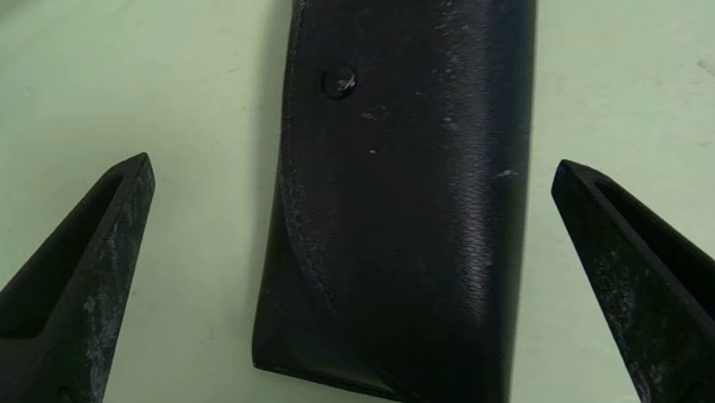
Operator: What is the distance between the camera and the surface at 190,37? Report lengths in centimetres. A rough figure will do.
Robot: Estimated at 18 cm.
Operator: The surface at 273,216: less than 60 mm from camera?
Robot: no
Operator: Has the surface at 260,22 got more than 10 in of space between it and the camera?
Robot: no
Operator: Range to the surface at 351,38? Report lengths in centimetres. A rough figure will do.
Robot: Estimated at 14 cm.
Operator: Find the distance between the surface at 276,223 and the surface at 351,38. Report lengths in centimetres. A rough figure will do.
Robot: Roughly 5 cm.
